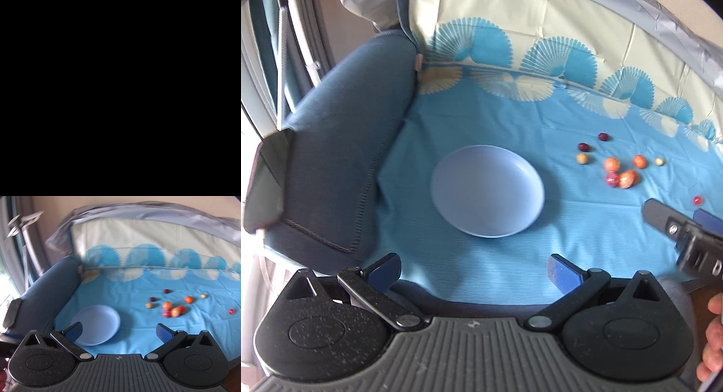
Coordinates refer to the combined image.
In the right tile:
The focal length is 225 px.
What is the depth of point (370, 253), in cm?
30.5
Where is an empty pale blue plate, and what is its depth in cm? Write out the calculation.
Pixel: (488, 190)
Opposite edges: (430, 191), (544, 191)
Apparent span = 544 - 430 = 114 px
Real span: about 20.1 cm
Distance = focal length * real span / apparent span = 225 * 20.1 / 114 = 39.7 cm
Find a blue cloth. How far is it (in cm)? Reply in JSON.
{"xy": [512, 114], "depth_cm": 54.2}
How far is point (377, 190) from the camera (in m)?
0.379
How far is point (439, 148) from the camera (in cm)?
45.9
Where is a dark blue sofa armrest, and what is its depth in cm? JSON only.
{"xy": [340, 145], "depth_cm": 29.0}
